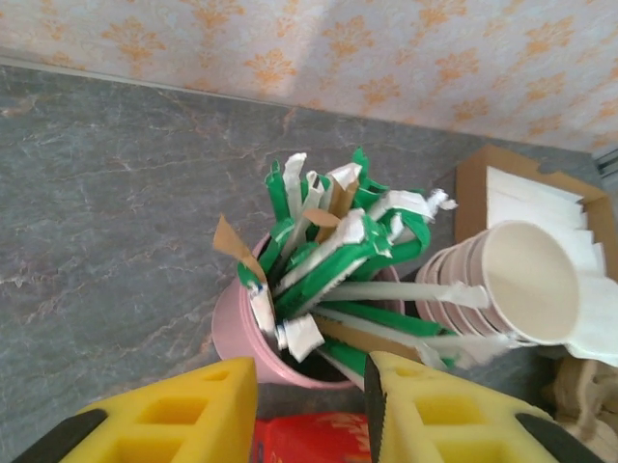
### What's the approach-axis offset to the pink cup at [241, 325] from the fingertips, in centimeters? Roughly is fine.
11 cm.

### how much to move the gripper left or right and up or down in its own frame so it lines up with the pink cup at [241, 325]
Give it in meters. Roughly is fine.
Left: 0.04 m, then down: 0.08 m.

